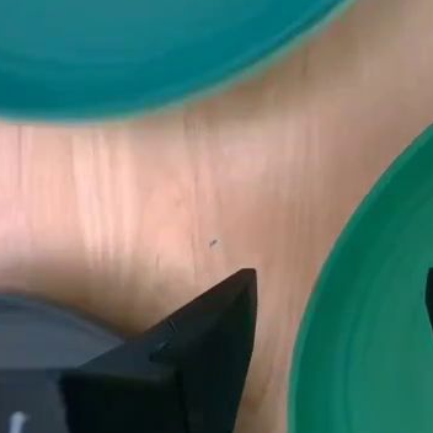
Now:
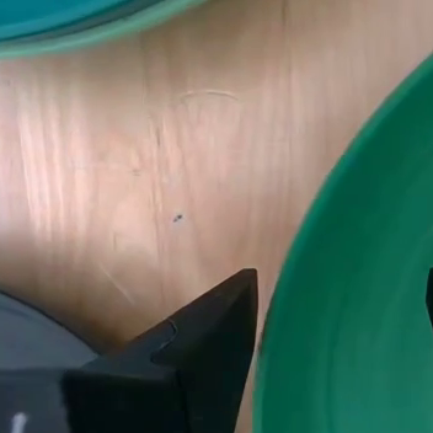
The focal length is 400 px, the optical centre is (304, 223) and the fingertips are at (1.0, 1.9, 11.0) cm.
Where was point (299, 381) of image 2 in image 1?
[320, 380]
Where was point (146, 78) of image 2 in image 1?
[187, 126]
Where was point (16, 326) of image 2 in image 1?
[72, 336]
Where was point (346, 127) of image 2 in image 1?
[358, 164]
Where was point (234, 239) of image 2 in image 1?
[262, 258]
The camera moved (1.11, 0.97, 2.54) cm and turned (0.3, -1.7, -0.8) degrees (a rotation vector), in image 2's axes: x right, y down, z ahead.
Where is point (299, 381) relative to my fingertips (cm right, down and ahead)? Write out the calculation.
Same point in image 1: (320, 380)
Lens distortion: small
Without the rotation = (320, 380) rotated by (-0.3, 1.7, 0.8) degrees = (330, 383)
Parallax in x = 330 - 299 = 31 px
Pixels from centre = 330 - 304 = 26 px
Depth = (focal length * move right - pixels from centre * move ahead) / parallax = (400 * 1.11 - 26 * 2.54) / 31 = (444 - 66.04) / 31 = 377.96 / 31 = 12.2 cm
Right of the camera = (x - centre x) * depth / focal length = (299 - 304) * 12.2 / 400 = -0.2 cm
Down from the camera = (y - centre y) * depth / focal length = (381 - 223) * 12.2 / 400 = 4.8 cm
Offset = (right, down, depth) - fingertips = (-0.2, 4.8, 12.2) - (1.0, 1.9, 11.0) = (-1.2, 2.9, 1.2) cm
If I closed now, would that point be between the fingertips? no
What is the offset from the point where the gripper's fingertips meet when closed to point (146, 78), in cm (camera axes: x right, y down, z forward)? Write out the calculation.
Same point in image 1: (187, 126)
Lens distortion: small
Without the rotation = (187, 126) rotated by (-0.3, 1.7, 0.8) degrees = (201, 127)
Parallax in x = 201 - 146 = 55 px
Pixels from centre = 201 - 304 = -103 px
Depth = (focal length * move right - pixels from centre * move ahead) / parallax = (400 * 1.11 - (-103) * 2.54) / 55 = (444 - (-261.62)) / 55 = 705.62 / 55 = 12.8 cm
Right of the camera = (x - centre x) * depth / focal length = (146 - 304) * 12.8 / 400 = -5.1 cm
Down from the camera = (y - centre y) * depth / focal length = (78 - 223) * 12.8 / 400 = -4.6 cm
Offset = (right, down, depth) - fingertips = (-5.1, -4.6, 12.8) - (1.0, 1.9, 11.0) = (-6.1, -6.5, 1.8) cm
If I closed now, would that point be between the fingertips? no
